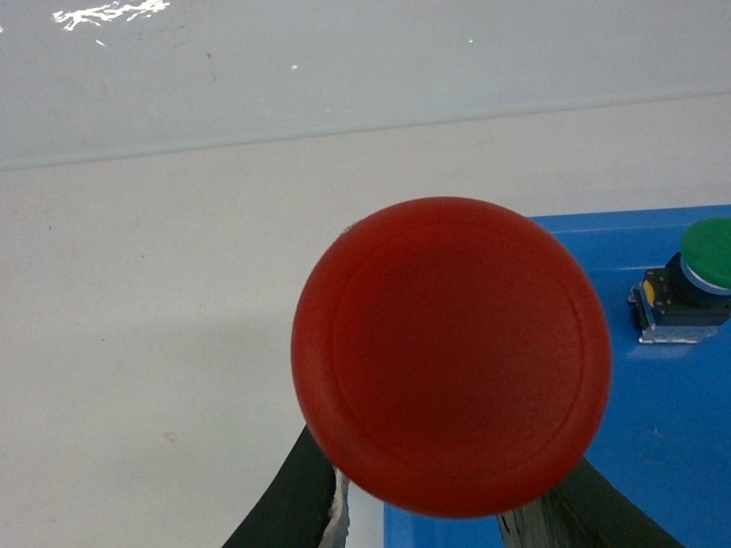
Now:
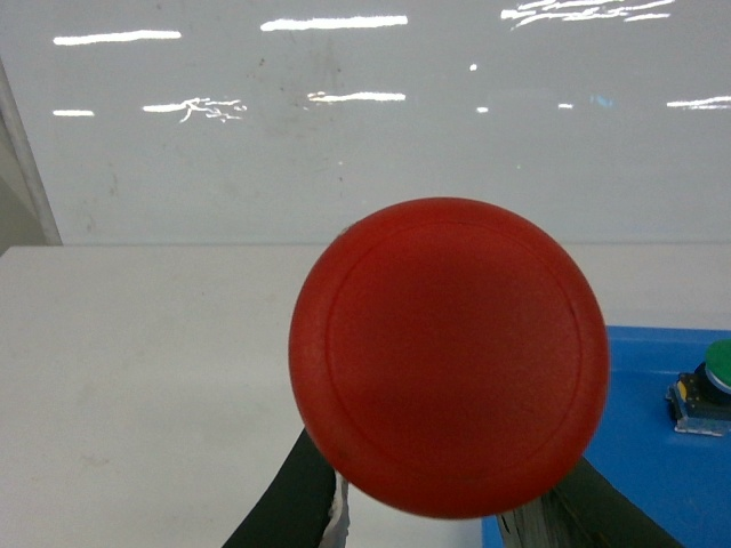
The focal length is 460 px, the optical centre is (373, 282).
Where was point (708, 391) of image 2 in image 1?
[683, 290]
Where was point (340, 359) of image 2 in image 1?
moved
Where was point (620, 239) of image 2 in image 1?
[577, 102]
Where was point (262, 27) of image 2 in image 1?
out of view
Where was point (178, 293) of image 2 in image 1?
[21, 230]
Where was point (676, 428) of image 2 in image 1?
[641, 339]
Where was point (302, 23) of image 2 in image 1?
out of view
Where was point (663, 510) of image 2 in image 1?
[621, 446]
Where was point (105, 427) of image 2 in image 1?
out of view
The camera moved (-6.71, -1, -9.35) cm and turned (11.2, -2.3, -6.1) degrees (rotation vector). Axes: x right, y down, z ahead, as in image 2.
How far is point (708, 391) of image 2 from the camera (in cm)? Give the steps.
In image 1: (683, 290)
Lens distortion: small
Corrected for the turn = (683, 290) rotated by (-11.2, 2.3, 6.1) degrees = (713, 419)
Parallax in y = 419 - 391 = 28 px
Pixels from centre = 419 - 282 = 137 px
Depth = (focal length * move down - pixels from centre * move ahead) / parallax = (460 * (-1) - 137 * (-9.35)) / 28 = (-460 - (-1280.95)) / 28 = 820.95 / 28 = 29.3 cm
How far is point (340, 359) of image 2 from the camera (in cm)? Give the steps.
In image 1: it moved, so can't triangulate
Depth by eye ≈ 6.0 cm
